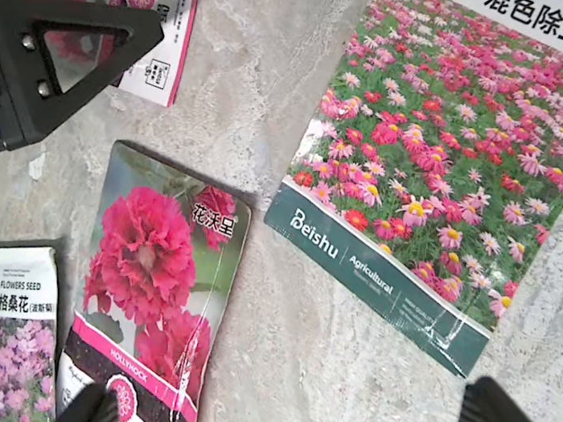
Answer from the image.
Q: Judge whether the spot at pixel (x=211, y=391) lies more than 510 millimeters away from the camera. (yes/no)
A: no
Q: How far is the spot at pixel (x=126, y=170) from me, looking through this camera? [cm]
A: 32.1 centimeters
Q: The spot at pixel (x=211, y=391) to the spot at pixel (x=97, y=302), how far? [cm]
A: 9.0 centimeters
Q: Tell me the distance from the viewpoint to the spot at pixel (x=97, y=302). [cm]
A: 34.1 centimeters
